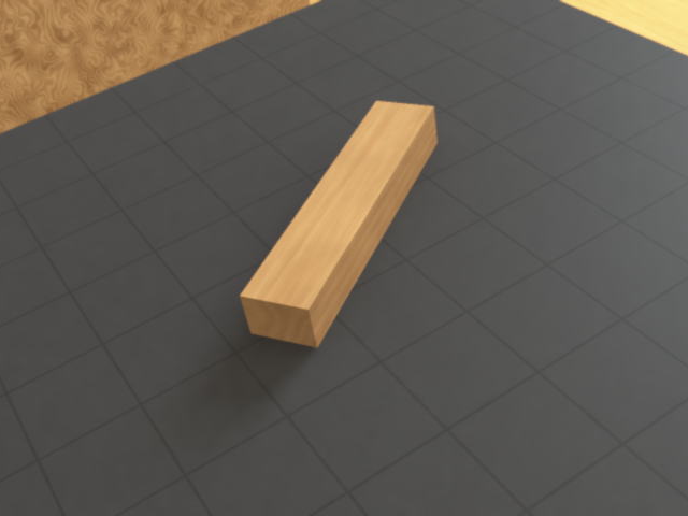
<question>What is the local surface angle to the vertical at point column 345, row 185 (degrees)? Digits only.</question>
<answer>90</answer>
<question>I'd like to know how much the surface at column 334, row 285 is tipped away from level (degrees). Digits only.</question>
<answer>90</answer>
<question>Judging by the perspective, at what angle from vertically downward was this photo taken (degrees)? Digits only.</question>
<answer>50</answer>
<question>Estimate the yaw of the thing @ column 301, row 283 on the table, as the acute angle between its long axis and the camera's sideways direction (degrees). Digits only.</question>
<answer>67</answer>
